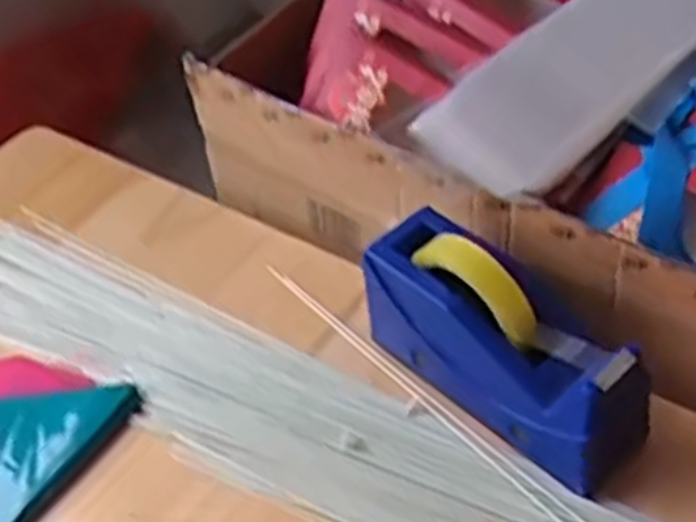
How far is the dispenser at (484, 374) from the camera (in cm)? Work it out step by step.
Endpoints: (368, 245), (639, 448)
Actual size ≈ 22.2 cm
Apparent size = √((639 - 368)² + (448 - 245)²) = 339 px
Focal length ≈ 950 px
Distance from the camera = focal length × actual size / apparent size = 950 × 22.2 / 339 = 62.2 cm
